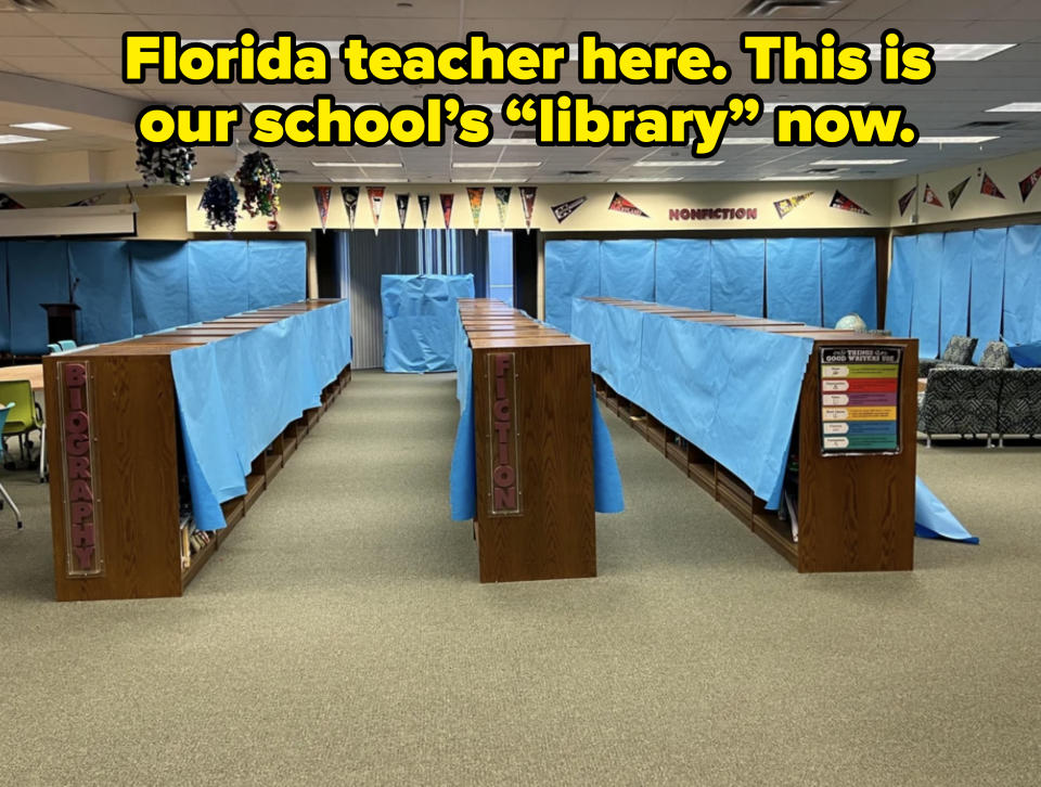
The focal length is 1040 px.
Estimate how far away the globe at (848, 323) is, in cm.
1196.9
